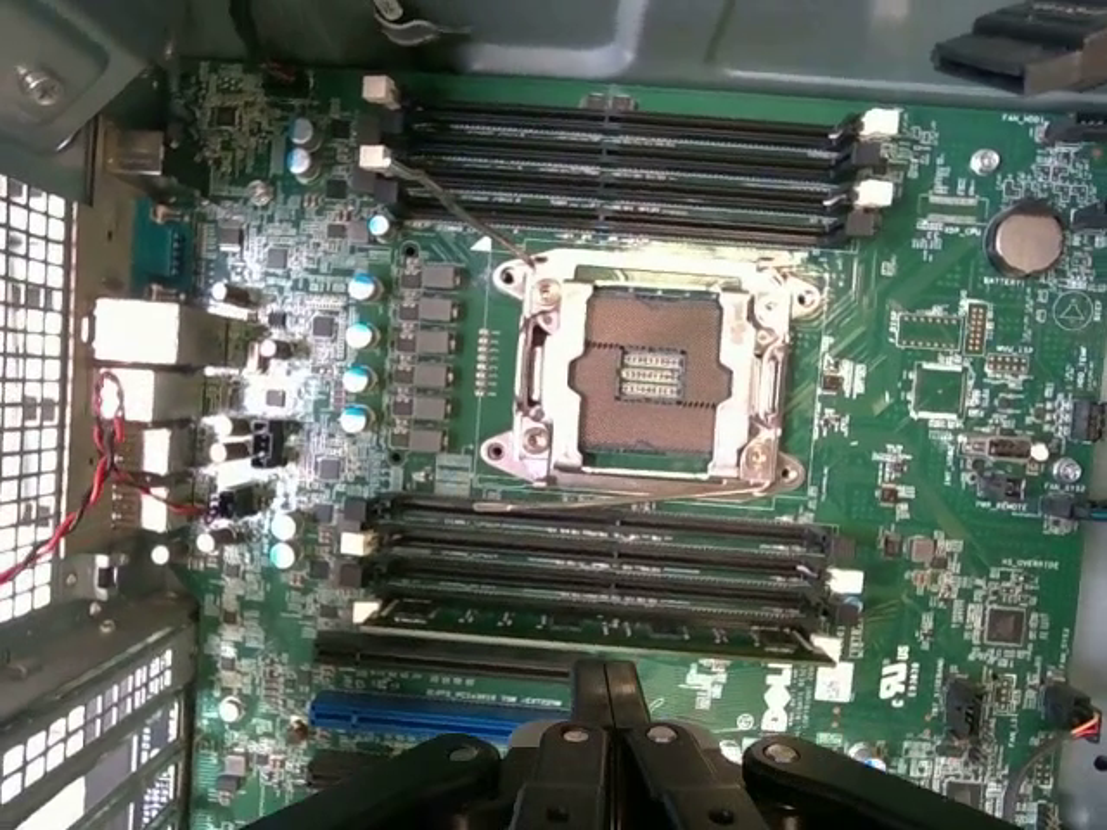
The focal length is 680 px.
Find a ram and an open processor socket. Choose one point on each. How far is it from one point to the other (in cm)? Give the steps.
Ram: pixel (519, 618), depth: about 20.8 cm
Open processor socket: pixel (649, 372), depth: about 21.8 cm
Offset in the image plane: about 8.6 cm
Depth offset = 21.8 - 20.8 = 1.0 cm
Total distance = sqrt(offset in the image plane^2 + depth offset^2) = sqrt(8.6^2 + 1.0^2) = 8.7 cm
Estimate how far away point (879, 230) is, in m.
0.216
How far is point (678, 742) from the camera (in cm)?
10.5
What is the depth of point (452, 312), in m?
0.216
